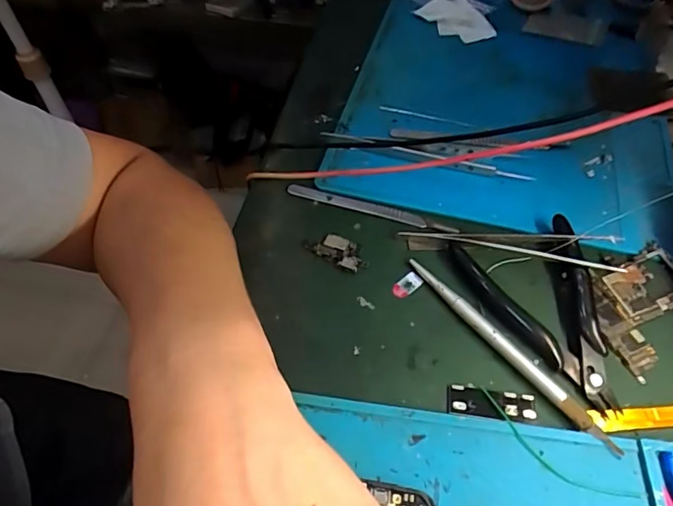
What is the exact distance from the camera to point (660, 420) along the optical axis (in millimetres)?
254

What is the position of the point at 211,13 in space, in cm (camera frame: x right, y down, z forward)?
(-24.6, -47.2, 98.7)

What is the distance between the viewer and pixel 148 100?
1377mm

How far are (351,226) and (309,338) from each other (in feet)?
0.271

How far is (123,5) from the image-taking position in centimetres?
96.4

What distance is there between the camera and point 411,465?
0.778ft

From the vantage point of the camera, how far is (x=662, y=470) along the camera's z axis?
0.235 meters

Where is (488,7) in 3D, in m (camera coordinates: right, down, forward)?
(0.149, -0.241, 0.491)

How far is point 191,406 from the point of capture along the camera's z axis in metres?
0.168

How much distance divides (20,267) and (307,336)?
3.295 feet

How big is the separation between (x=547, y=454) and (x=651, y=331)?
0.102m

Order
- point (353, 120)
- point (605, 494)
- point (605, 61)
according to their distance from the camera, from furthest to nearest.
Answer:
point (605, 61) → point (353, 120) → point (605, 494)

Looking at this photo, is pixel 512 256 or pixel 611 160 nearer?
pixel 512 256

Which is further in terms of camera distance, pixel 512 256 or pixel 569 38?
pixel 569 38

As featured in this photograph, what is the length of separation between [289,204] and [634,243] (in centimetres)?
22.7

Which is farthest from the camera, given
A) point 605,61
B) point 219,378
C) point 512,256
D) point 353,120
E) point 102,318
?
point 102,318

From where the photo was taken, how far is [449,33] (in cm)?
46.4

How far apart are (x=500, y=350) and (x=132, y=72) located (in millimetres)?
1370

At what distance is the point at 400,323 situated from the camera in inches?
11.33

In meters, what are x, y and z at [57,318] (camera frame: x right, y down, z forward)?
(-0.590, 0.138, 1.060)

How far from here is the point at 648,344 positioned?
0.276 meters

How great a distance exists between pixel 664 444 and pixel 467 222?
6.29 inches

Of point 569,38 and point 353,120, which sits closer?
point 353,120
